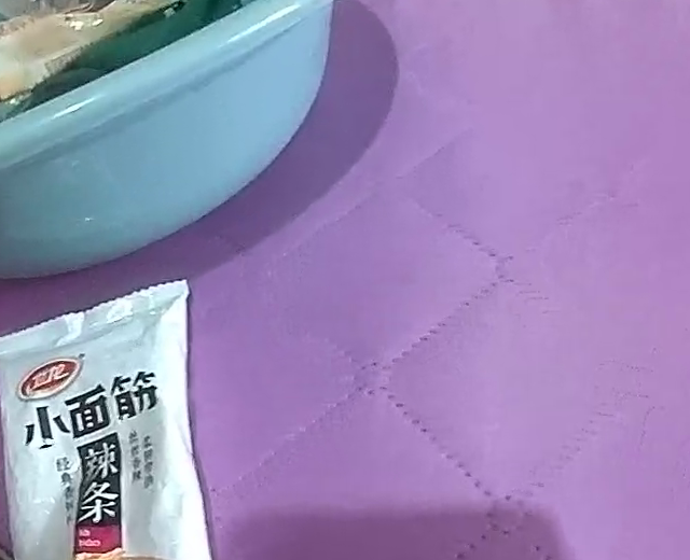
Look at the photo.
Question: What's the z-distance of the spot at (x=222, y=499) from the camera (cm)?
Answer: Around 17.6 cm.

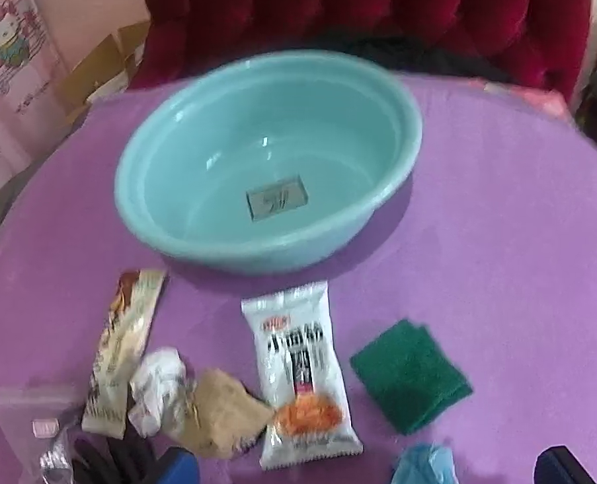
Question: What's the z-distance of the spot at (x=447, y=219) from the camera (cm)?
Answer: Around 36.3 cm.

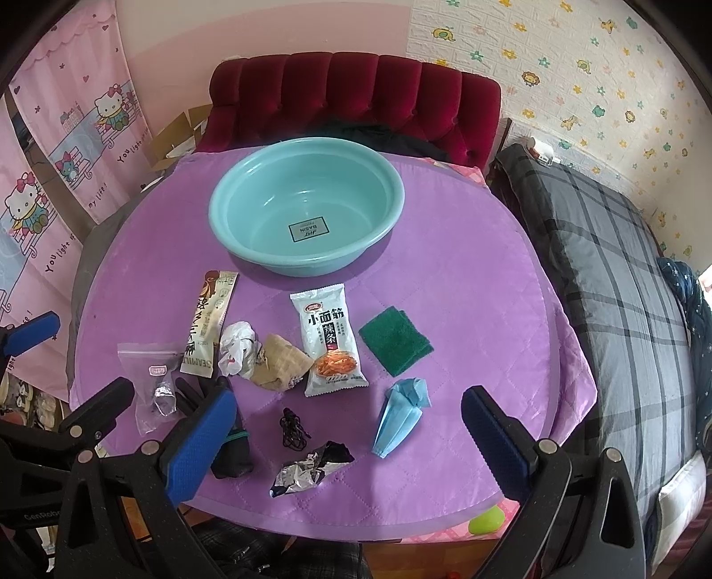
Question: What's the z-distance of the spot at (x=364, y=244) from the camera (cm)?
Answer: Around 29.4 cm.

